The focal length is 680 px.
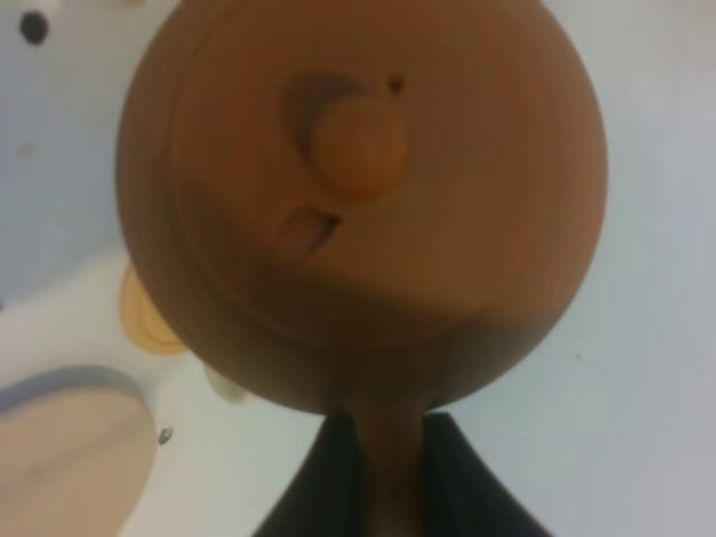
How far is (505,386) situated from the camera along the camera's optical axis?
39.7cm

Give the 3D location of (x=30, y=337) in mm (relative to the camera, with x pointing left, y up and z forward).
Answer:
(99, -20, 208)

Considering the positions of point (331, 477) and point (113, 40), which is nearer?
point (331, 477)

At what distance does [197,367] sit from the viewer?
290 millimetres

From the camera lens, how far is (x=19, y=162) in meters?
0.18

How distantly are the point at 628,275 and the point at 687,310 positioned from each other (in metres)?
0.04

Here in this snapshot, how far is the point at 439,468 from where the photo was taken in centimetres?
9.5

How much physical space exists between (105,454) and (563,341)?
24.8 cm

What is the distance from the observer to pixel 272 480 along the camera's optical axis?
1.343 ft

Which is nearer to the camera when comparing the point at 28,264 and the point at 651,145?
the point at 28,264

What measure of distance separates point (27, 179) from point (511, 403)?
30.0 cm

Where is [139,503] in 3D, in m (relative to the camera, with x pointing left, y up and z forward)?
(0.098, -0.103, 0.304)

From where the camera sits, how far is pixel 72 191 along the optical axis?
195 millimetres

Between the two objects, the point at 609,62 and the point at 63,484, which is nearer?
the point at 63,484

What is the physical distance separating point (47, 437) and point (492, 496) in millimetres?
181

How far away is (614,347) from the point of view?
38.7cm

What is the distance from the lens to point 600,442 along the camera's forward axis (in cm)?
41.3

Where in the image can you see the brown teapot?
(358, 203)
